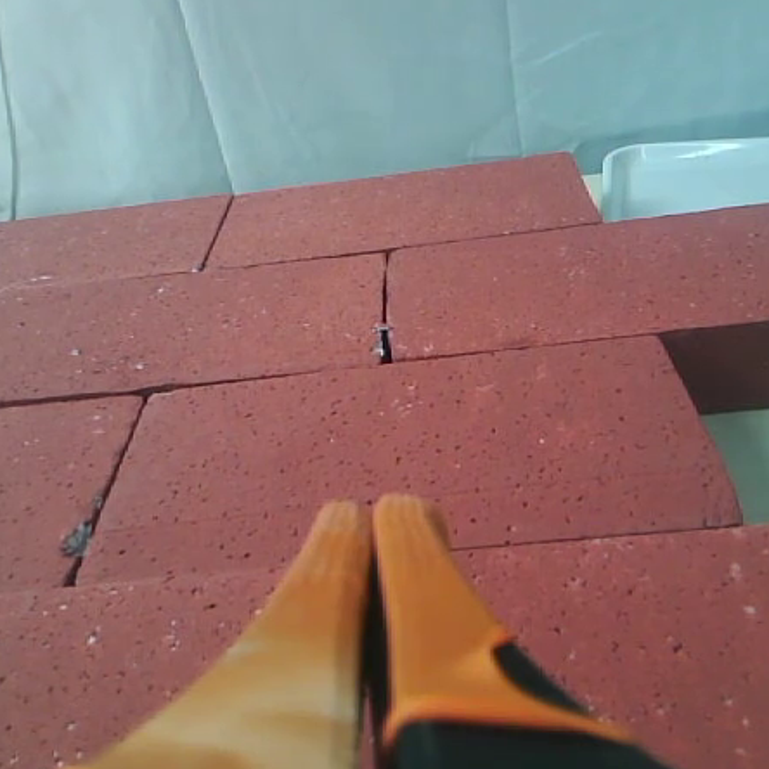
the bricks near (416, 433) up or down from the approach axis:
down
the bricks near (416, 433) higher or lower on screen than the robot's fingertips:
higher
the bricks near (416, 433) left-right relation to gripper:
right
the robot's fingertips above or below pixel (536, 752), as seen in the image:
above
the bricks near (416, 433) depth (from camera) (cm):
35.4
